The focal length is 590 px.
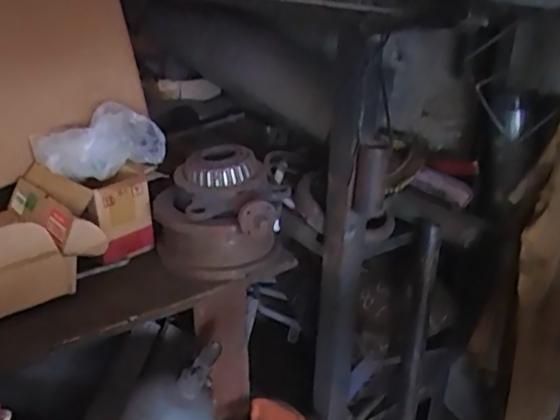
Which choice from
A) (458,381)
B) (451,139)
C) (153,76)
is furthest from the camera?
(153,76)

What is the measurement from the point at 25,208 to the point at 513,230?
830 millimetres

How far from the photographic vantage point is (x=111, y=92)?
1051 mm

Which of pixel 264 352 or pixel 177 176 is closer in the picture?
pixel 177 176

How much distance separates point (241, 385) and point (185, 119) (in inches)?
26.24

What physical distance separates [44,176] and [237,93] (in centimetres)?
58.8

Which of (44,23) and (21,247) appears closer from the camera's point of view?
(21,247)

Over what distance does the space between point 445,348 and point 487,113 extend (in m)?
0.510

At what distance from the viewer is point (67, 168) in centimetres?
102.8

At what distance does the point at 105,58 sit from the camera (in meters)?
1.030

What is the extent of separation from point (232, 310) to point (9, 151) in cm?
49.7

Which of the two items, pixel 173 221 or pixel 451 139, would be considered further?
pixel 451 139

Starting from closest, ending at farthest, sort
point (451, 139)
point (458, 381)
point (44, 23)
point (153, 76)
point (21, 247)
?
point (21, 247) → point (44, 23) → point (451, 139) → point (458, 381) → point (153, 76)

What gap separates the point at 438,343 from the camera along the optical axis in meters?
1.237

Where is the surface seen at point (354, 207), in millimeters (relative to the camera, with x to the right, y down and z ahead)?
(120, -4, 954)

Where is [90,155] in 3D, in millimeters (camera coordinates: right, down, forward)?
(-330, -95, 1035)

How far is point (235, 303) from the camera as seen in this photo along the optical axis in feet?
3.514

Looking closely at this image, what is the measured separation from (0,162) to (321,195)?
0.608 meters

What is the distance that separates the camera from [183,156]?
4.557 feet

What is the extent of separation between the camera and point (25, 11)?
3.296 feet

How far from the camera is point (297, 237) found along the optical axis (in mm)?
1080

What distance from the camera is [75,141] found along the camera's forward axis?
1035 mm

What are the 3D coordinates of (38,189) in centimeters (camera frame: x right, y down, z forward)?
(-40.9, -3.5, 100.3)
